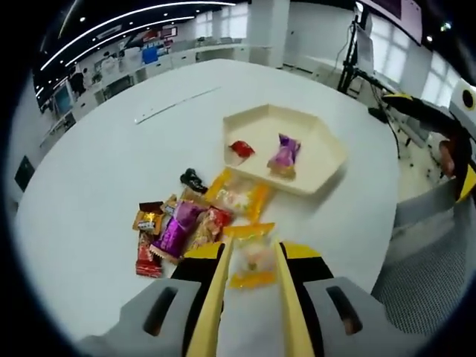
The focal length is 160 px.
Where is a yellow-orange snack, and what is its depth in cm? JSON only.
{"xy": [239, 195], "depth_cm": 18.4}
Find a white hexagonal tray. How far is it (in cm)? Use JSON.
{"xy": [256, 126], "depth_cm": 30.2}
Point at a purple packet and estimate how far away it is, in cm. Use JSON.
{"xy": [281, 163], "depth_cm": 21.6}
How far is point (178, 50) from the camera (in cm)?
235.2
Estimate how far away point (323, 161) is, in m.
0.248
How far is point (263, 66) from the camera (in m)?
0.740
